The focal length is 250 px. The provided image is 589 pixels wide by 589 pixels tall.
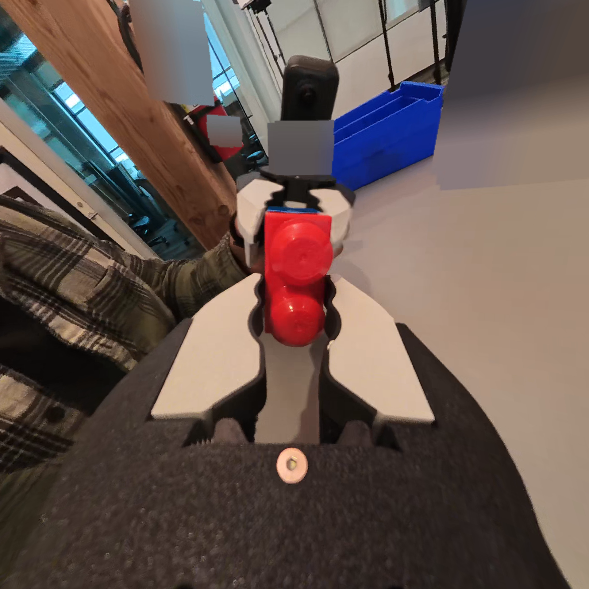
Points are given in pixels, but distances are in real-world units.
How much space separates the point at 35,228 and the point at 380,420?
377 mm

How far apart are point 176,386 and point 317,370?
216mm

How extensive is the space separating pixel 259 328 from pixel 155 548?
0.232 ft

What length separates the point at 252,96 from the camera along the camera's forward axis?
3.899 metres

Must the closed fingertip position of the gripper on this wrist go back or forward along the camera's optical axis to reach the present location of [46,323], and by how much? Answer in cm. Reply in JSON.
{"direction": "forward", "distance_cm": 7.2}

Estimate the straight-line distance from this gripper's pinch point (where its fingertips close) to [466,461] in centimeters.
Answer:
10.7

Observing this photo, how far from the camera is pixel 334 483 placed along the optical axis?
47 mm

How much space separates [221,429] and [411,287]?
279mm

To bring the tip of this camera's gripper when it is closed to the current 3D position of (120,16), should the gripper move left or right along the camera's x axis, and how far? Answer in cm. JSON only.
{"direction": "left", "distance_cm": 36.7}

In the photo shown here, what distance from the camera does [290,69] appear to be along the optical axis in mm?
191

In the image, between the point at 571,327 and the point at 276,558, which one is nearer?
the point at 276,558

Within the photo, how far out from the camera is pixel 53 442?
0.193m

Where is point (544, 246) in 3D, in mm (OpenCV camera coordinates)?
(252, -48, 250)

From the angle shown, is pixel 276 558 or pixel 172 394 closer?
pixel 276 558

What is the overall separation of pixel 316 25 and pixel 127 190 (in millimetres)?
3739

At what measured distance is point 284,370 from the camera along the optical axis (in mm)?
287

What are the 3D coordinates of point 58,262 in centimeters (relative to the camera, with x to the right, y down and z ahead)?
(-24.8, -3.3, 26.0)

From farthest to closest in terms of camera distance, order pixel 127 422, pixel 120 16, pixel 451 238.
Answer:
pixel 120 16 > pixel 451 238 > pixel 127 422

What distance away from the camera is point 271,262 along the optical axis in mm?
108

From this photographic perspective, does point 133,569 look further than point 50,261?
No

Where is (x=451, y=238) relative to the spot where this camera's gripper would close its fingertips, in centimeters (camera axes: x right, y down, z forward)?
(19.8, -6.1, 16.8)

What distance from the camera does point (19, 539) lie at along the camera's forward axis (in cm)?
15.7

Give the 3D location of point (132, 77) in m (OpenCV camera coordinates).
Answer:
(-0.378, -0.507, 0.577)

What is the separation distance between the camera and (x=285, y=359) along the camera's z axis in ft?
0.979

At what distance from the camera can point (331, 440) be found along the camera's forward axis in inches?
8.44

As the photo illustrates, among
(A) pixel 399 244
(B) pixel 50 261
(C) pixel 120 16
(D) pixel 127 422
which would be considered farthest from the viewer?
(C) pixel 120 16

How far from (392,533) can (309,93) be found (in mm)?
261
